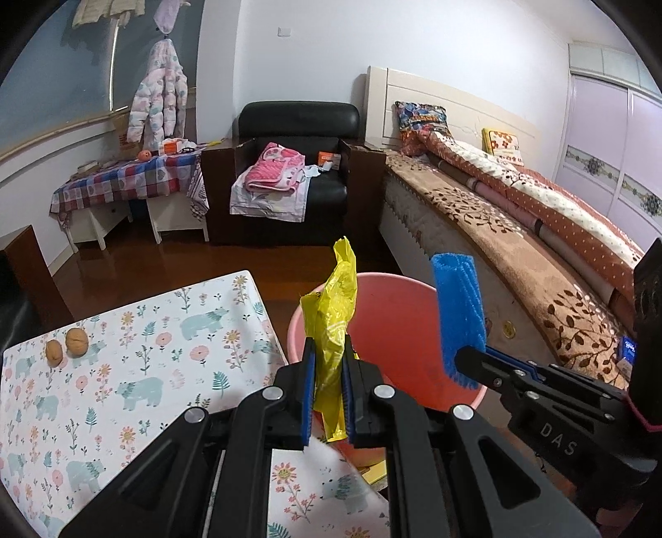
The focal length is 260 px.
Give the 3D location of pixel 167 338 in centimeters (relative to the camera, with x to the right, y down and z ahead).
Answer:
(-20.2, 7.2, 26.7)

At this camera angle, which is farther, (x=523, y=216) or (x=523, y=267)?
(x=523, y=216)

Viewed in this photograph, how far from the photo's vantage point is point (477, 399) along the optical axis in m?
0.19

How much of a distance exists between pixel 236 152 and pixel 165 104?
0.73 meters

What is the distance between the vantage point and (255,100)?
4.732 ft

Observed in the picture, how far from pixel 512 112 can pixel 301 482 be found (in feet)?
8.64

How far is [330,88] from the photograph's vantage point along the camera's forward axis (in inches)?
57.01

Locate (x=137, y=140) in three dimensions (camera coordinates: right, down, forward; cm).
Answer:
(-114.4, -83.7, 102.3)

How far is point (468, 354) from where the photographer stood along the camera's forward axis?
0.459 ft

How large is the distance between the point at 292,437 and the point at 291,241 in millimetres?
1320

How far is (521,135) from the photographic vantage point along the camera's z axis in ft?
4.94

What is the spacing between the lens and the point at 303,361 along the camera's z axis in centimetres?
10.0

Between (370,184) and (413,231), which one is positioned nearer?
(413,231)

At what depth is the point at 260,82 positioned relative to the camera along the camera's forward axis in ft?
4.48

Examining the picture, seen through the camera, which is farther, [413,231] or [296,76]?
[296,76]

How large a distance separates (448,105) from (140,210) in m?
2.50

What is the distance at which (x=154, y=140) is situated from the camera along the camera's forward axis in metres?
1.09

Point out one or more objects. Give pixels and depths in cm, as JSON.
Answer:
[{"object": "black armchair", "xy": [325, 196], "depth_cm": 119.4}, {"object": "bed", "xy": [538, 257], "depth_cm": 47.9}, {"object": "checked side table", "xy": [124, 182], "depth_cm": 101.4}, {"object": "crumpled yellow plastic bag", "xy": [333, 306], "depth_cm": 11.4}, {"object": "pink bucket", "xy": [397, 315], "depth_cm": 36.4}, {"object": "blue sleeve", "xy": [457, 306], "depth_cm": 14.5}]
